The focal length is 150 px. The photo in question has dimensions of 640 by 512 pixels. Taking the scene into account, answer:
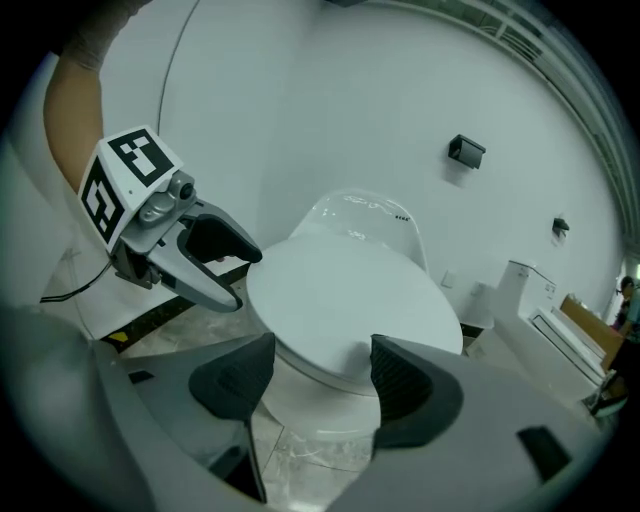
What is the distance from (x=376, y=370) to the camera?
2.92 inches

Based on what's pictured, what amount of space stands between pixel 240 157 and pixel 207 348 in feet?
2.92

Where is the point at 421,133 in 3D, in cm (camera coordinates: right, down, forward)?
(53.1, -65.4, 57.6)

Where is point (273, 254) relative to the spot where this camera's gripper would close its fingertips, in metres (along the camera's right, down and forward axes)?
(-0.053, -0.056, 0.079)

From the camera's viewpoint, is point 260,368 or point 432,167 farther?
point 432,167

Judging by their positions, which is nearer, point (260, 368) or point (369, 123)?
point (260, 368)

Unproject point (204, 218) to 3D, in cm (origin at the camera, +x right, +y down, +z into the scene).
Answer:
(-14.1, -4.7, 15.4)

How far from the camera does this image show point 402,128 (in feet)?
1.96

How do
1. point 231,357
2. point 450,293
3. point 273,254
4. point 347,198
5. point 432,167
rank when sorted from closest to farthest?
1. point 231,357
2. point 273,254
3. point 347,198
4. point 432,167
5. point 450,293

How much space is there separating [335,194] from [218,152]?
56.4 cm

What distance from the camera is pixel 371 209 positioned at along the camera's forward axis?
502mm

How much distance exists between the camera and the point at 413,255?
440 mm

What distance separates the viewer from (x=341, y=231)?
0.51 metres

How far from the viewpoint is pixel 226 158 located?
572 mm

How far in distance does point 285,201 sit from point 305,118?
0.52 metres

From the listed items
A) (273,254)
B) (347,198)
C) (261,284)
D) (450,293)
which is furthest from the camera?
(450,293)

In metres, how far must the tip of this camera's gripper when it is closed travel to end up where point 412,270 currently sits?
0.22

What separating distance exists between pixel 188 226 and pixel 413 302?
275 mm

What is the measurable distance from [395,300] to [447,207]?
2.723ft

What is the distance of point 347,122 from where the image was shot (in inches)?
25.99

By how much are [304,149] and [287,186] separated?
0.785 feet

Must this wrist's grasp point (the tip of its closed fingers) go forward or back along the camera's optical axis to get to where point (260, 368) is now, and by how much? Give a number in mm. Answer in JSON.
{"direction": "back", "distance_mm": 37}

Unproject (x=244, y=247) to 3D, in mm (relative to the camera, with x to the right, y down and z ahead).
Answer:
(-100, -13, 186)

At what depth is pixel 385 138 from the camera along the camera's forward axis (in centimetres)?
63.8

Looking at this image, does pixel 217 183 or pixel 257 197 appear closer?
pixel 217 183

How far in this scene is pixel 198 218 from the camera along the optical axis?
149 millimetres

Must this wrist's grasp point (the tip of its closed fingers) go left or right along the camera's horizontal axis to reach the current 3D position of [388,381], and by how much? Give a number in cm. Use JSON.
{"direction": "right", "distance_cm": 4.2}
